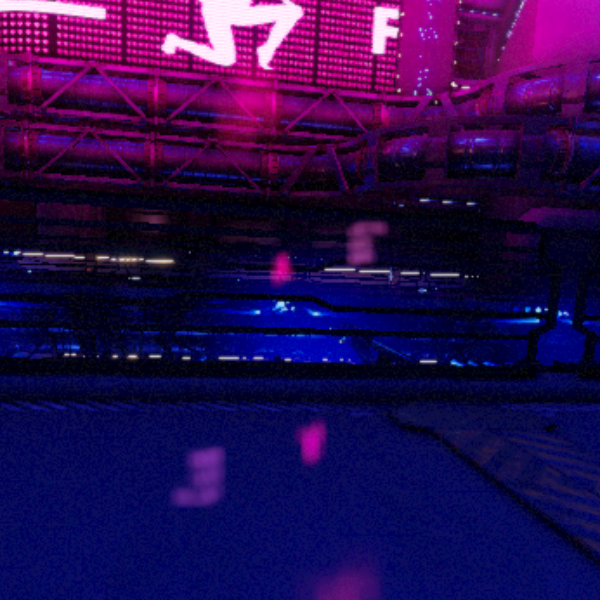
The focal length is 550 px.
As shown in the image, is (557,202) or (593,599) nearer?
(593,599)

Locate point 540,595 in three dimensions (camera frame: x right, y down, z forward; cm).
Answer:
(79, 98, 176)

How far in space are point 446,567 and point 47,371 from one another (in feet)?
10.1

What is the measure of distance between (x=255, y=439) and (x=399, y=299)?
14018 millimetres

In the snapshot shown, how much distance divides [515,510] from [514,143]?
18.0 meters

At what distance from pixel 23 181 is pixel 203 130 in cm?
835

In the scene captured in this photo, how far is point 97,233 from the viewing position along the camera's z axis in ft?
88.0

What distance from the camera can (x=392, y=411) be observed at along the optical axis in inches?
149

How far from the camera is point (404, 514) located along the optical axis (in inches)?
90.4

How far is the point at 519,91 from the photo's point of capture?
71.5 feet

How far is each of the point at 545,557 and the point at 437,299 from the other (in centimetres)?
1541

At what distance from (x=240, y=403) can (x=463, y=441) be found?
60.9 inches

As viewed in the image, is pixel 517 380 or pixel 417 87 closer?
pixel 517 380

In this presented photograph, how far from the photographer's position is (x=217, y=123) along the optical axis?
26465mm

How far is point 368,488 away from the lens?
2546 millimetres

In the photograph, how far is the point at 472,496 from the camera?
2513 millimetres

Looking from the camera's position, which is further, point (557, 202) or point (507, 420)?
point (557, 202)

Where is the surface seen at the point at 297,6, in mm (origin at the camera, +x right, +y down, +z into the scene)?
(-126, -13186, 26361)

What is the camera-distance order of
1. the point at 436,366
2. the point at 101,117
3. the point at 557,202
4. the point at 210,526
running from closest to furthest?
1. the point at 210,526
2. the point at 436,366
3. the point at 101,117
4. the point at 557,202

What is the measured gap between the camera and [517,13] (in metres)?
29.0

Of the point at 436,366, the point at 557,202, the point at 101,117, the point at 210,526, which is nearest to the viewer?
the point at 210,526

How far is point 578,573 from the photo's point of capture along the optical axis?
1.91 meters

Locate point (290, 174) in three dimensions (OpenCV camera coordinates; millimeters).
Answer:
(-429, -5470, 25235)
